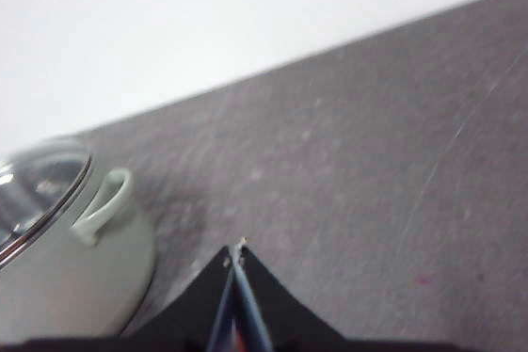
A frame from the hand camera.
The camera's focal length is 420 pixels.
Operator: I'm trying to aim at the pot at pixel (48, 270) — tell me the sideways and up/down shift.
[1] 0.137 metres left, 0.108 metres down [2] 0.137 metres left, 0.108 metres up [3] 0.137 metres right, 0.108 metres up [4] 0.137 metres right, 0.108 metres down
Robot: 1
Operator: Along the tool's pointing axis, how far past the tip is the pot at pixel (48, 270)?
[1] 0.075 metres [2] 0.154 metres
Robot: 2
